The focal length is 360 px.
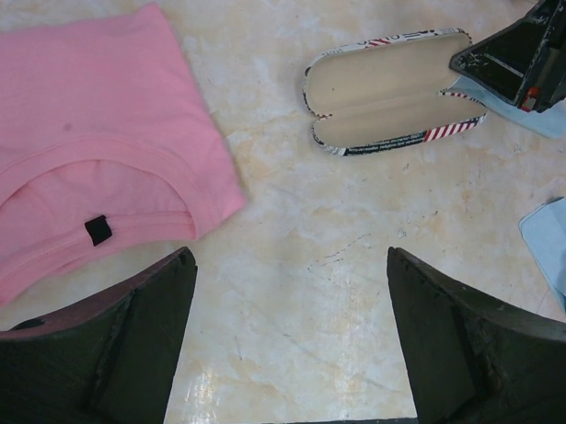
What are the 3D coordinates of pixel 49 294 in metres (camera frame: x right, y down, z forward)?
(-0.175, 0.062, 0.269)

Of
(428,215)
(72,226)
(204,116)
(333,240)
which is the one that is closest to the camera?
(72,226)

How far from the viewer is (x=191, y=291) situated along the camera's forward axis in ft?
0.47

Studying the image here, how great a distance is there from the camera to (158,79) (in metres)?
0.29

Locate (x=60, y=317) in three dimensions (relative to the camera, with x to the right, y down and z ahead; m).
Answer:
(-0.050, 0.024, 0.080)

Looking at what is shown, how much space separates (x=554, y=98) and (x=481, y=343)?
0.898ft

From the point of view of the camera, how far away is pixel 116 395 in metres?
0.08

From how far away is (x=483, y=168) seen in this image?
36.8 cm

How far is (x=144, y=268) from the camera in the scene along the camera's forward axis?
0.29 m

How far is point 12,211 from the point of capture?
0.26m

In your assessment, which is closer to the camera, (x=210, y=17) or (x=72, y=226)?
(x=72, y=226)

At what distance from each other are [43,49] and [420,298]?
0.31m

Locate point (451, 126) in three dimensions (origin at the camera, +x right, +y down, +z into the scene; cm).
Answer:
(14.8, -7.5, 31.1)

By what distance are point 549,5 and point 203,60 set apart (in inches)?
10.58

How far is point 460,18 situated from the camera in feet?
1.28

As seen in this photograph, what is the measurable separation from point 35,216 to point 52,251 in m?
0.03

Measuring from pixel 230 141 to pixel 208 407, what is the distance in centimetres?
21.9

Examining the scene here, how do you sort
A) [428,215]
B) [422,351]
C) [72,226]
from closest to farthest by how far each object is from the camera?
1. [422,351]
2. [72,226]
3. [428,215]

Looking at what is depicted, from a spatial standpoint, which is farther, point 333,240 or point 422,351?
point 333,240

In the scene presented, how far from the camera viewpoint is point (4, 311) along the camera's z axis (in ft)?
0.86

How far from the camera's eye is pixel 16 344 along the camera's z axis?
0.06 m

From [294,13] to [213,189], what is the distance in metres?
0.20

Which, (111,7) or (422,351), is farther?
(111,7)
